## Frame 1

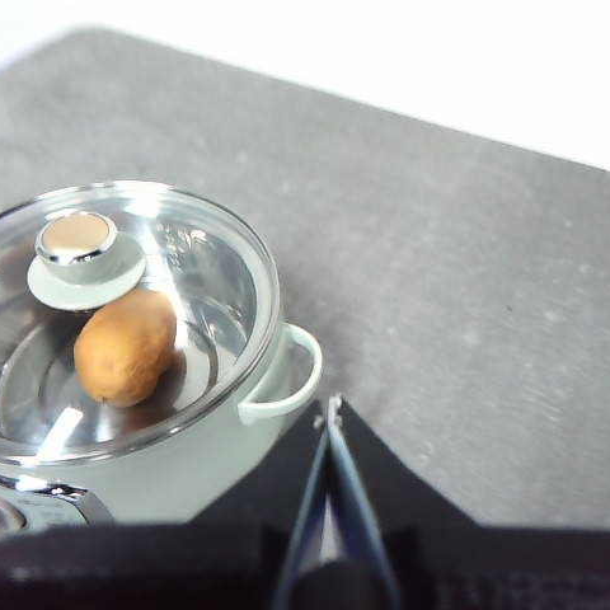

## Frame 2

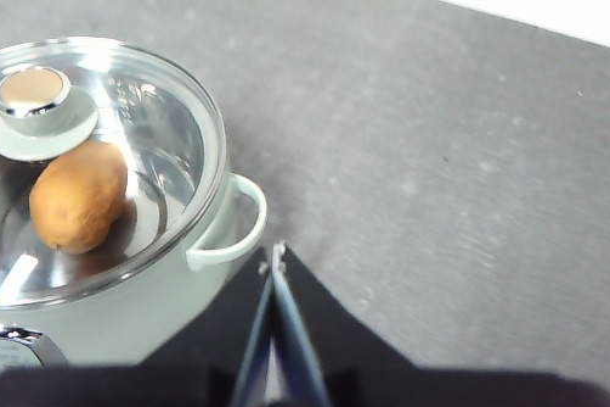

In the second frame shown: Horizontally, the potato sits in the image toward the left.
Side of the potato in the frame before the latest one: left.
